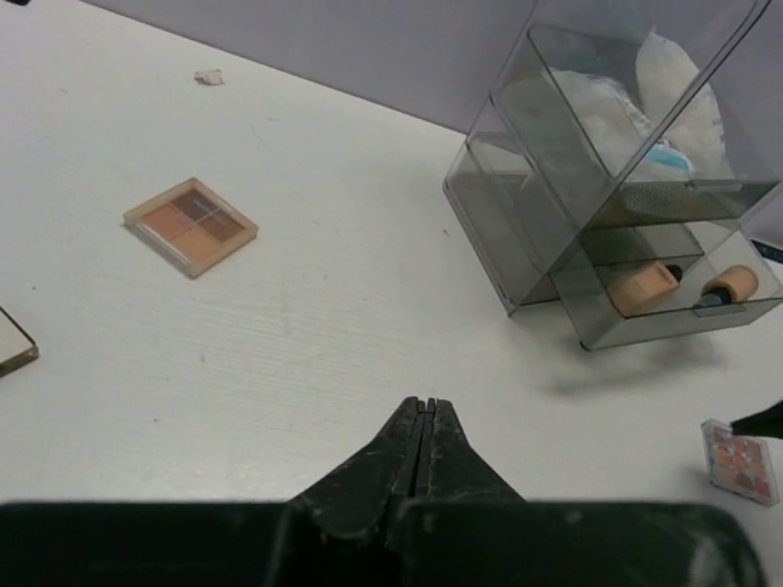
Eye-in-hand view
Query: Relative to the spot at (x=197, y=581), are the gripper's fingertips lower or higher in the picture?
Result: higher
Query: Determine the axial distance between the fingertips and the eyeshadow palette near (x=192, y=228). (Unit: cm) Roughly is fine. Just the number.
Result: 25
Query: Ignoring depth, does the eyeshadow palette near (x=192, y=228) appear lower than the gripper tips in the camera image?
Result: no
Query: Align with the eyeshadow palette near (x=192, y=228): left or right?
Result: left
